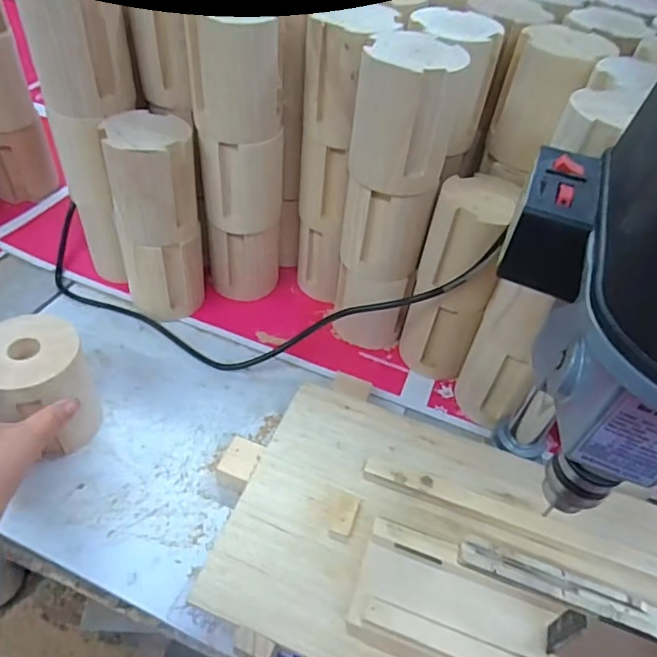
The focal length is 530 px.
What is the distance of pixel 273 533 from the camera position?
1.321ft

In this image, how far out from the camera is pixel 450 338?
521mm

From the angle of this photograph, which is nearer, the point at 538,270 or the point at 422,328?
the point at 538,270

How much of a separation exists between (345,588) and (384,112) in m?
0.348

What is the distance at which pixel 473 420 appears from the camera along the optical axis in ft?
1.726

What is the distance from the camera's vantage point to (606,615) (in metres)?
0.298

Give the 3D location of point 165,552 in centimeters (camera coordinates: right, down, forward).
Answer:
(-12.8, 17.6, 41.4)

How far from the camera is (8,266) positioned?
0.621 meters

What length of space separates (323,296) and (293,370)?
4.56 inches

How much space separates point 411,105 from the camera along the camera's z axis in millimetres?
383

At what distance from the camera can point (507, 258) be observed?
0.903 feet

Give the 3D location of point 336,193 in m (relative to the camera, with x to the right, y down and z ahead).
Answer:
(0.008, -0.133, 0.518)

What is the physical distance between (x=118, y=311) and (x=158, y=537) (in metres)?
0.268

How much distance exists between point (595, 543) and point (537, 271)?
26.7 cm

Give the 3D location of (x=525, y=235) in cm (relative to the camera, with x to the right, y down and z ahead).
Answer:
(9.8, -4.6, 26.3)

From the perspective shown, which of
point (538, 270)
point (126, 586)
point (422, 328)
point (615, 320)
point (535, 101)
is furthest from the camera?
point (422, 328)

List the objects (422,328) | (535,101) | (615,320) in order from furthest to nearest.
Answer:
(422,328)
(535,101)
(615,320)

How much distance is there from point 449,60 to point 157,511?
41.8 cm

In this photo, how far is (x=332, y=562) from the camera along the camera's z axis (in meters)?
0.389

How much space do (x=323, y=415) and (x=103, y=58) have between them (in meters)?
0.365

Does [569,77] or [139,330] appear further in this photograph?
[139,330]

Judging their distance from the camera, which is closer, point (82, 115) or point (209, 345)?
point (82, 115)

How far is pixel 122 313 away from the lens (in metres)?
0.585
